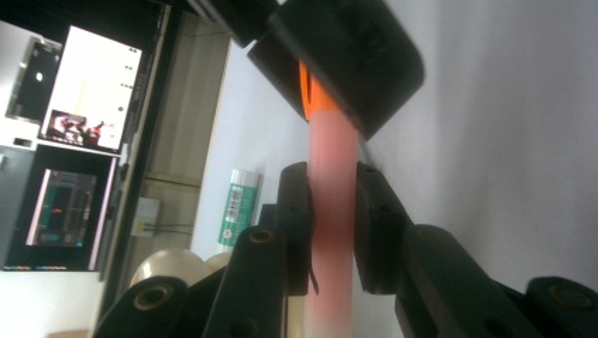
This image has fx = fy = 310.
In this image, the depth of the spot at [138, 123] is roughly 148.9 cm.
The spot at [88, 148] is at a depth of 162.5 cm.
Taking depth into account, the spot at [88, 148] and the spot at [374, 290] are 193.2 cm apart.
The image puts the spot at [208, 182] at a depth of 44.9 cm.
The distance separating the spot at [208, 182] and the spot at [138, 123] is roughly 125.1 cm.
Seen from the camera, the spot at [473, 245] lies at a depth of 11.6 cm.
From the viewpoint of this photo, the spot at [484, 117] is 12.1 cm away.
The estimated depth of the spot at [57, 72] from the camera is 158.9 cm.
